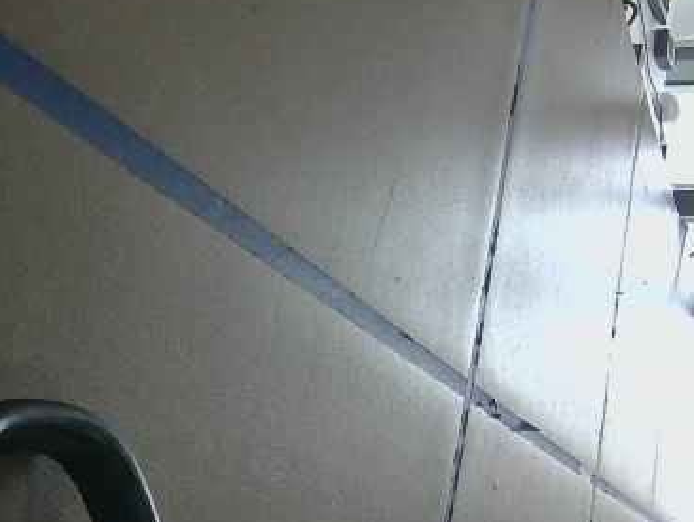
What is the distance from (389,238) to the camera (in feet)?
1.24

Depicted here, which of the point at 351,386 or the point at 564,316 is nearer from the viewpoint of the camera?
the point at 351,386

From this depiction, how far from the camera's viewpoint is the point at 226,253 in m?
0.27

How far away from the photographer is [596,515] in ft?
2.69

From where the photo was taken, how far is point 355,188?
0.34m

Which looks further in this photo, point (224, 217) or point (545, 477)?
point (545, 477)

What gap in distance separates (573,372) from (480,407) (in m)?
0.23

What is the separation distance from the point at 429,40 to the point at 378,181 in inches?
3.17

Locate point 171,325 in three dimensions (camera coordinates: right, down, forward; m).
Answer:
(-0.050, 0.018, 0.246)

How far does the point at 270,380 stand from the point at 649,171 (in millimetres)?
772

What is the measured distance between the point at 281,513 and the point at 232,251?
10.0cm

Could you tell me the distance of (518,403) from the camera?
0.57 metres

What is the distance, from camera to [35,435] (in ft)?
0.63

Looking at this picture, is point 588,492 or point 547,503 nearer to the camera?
point 547,503

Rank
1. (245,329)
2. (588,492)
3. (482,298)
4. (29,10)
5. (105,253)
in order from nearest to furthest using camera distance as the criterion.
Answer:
(29,10), (105,253), (245,329), (482,298), (588,492)

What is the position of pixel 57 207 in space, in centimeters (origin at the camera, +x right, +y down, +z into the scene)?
(-6.8, -1.2, 20.3)

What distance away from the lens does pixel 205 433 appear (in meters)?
0.27

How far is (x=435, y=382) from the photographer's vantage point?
437 mm

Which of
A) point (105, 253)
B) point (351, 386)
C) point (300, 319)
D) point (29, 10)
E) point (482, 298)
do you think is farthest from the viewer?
point (482, 298)

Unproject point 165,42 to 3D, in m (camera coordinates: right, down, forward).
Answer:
(-0.049, -0.059, 0.234)

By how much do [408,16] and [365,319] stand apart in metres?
0.13

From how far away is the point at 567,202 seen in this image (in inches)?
25.75

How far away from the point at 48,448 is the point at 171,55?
0.11 m
